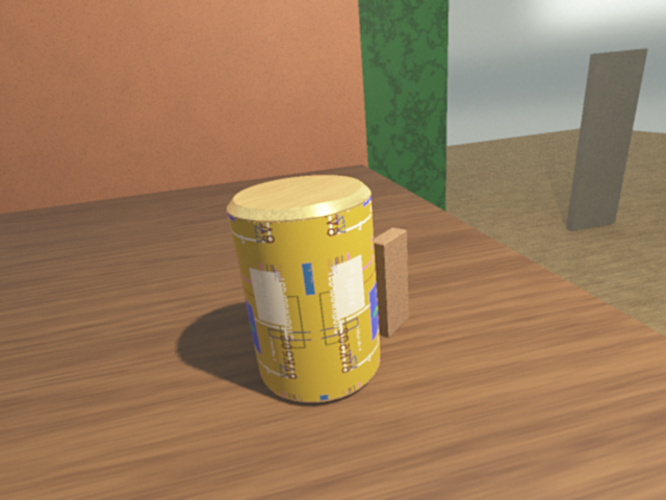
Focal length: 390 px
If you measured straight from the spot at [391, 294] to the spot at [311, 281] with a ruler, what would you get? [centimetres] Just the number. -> 8.8
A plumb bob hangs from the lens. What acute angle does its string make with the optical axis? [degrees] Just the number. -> 68
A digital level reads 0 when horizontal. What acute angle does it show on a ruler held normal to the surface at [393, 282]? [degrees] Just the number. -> 0
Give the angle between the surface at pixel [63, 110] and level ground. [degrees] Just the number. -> 90
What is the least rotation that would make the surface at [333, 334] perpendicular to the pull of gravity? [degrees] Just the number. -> 90
